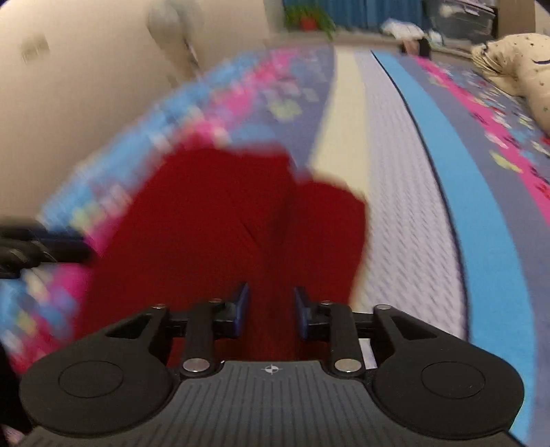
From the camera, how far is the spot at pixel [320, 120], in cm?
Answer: About 52 centimeters.
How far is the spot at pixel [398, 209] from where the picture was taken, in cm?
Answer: Estimated at 30 centimeters.
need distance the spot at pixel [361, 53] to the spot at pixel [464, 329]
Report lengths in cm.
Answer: It's about 143 centimeters.
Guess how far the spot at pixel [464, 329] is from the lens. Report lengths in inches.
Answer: Approximately 7 inches.
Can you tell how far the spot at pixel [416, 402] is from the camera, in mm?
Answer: Roughly 40 millimeters.
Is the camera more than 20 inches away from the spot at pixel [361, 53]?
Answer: Yes.
